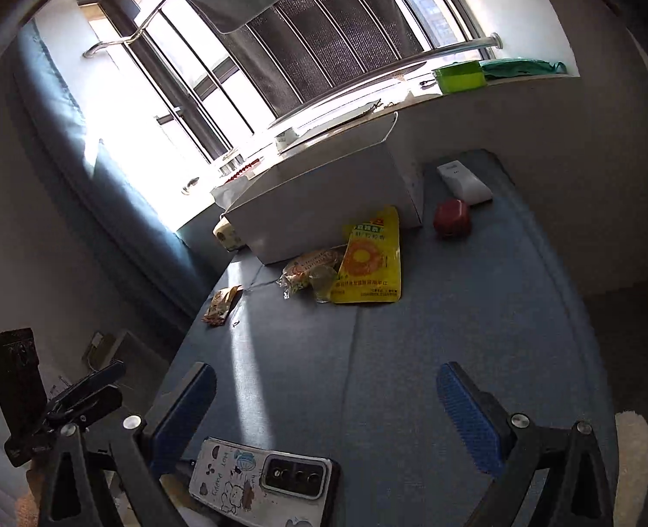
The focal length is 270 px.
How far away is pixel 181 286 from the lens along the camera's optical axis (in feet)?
2.437

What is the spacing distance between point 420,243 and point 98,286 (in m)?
1.141

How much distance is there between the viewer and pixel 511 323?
17.2 centimetres

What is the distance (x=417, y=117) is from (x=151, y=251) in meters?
0.761

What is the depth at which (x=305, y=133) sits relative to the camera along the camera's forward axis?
0.784 metres

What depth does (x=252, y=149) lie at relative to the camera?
1086 millimetres

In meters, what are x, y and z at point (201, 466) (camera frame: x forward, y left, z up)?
(0.192, 0.128, -0.205)

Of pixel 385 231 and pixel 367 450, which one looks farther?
pixel 385 231

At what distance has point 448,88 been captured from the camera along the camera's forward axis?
0.378 metres

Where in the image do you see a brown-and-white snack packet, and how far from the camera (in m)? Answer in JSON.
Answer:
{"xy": [220, 305], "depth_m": 0.417}

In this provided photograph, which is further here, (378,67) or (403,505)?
(378,67)

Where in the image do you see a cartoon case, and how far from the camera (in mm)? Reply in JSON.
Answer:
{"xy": [259, 487], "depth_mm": 155}

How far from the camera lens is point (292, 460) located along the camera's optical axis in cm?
16.6

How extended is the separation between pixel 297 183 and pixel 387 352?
9.18 inches

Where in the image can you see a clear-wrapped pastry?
(306, 266)

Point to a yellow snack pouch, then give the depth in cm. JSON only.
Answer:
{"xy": [367, 262], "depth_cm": 28.8}

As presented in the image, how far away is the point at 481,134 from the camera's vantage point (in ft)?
1.335

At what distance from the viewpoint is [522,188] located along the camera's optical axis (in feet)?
1.446

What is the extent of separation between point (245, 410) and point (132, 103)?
1.147 metres

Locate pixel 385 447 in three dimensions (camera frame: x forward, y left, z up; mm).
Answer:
(154, -45, -130)

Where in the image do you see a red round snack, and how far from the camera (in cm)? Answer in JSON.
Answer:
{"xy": [451, 216], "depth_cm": 27.2}

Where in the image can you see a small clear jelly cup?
(322, 281)

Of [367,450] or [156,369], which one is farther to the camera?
[156,369]
